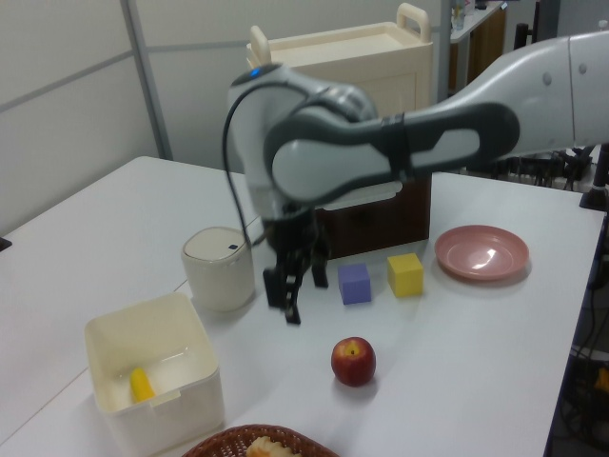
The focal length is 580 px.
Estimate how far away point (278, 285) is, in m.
0.769
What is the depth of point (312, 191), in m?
0.609
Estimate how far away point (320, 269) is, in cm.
87.8
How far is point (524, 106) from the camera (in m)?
0.553
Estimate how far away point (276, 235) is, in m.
0.770
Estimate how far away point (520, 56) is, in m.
0.576
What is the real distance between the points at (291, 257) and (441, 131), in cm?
30.4
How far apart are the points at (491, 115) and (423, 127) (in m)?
0.063
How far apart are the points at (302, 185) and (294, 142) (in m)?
0.045
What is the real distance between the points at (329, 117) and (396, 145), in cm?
8.4
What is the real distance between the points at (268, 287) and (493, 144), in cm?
35.7
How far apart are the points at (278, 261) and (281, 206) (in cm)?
9.1
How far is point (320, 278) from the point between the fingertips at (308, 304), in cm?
4.6
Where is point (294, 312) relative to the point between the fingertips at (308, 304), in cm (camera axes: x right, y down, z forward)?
-2.0, 0.6, -4.9
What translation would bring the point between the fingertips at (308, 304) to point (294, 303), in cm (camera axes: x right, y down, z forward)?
-2.0, -0.9, -6.2
